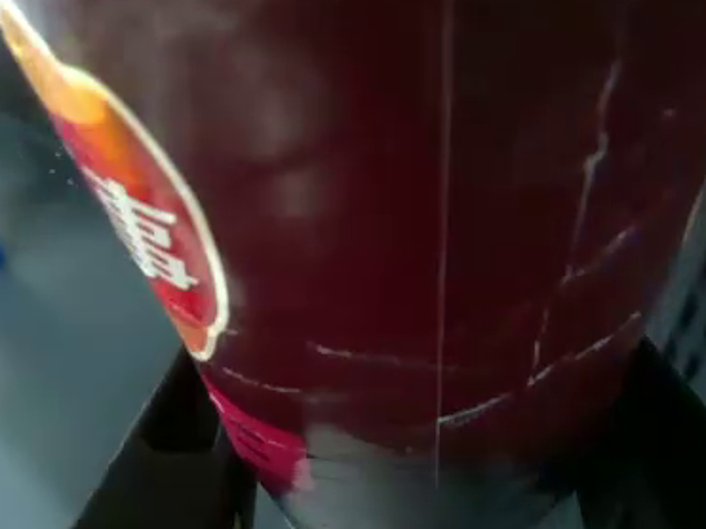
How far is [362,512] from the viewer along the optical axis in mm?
86

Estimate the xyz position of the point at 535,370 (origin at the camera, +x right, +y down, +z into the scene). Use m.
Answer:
(0.020, 0.011, 0.066)

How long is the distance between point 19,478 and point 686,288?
1.169 feet

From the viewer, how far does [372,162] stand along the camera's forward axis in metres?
0.046

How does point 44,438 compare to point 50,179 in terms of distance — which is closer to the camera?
point 44,438

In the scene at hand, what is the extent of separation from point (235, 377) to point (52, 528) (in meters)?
0.325

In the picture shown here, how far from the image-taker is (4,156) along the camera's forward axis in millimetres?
578

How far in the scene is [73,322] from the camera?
0.445 m

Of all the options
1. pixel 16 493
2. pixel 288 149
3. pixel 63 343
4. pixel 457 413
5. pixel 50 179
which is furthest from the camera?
pixel 50 179

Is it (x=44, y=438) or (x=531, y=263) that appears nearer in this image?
(x=531, y=263)

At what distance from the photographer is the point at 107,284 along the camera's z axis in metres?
0.466

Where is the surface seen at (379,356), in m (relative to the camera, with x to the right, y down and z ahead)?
(0.003, 0.009, 0.061)

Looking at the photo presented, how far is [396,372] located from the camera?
0.062 meters

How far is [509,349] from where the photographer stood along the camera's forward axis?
0.203 feet

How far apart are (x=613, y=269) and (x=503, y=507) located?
45mm

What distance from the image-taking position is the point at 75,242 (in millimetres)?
495

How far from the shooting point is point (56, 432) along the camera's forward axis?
37.7cm

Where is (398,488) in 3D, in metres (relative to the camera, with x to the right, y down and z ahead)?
(0.006, 0.029, 0.080)

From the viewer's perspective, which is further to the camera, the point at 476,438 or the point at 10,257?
the point at 10,257

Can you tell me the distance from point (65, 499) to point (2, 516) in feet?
0.114

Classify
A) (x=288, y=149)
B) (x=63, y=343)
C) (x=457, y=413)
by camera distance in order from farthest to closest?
1. (x=63, y=343)
2. (x=457, y=413)
3. (x=288, y=149)
